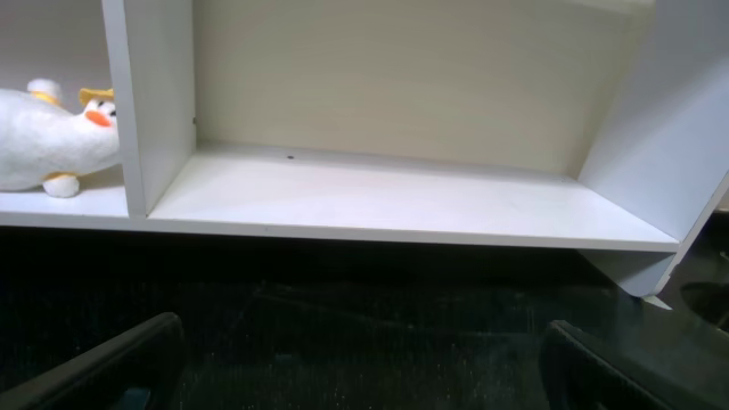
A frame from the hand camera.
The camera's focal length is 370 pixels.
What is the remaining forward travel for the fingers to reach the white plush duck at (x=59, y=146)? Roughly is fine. Approx. 20 cm.
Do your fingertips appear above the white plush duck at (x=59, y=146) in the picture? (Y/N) N.
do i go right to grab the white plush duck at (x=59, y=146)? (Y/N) N
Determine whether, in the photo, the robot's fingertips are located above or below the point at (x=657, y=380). Above.
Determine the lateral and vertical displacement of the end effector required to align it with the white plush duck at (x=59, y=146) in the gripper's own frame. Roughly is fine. Left: 24 cm, down: 2 cm.
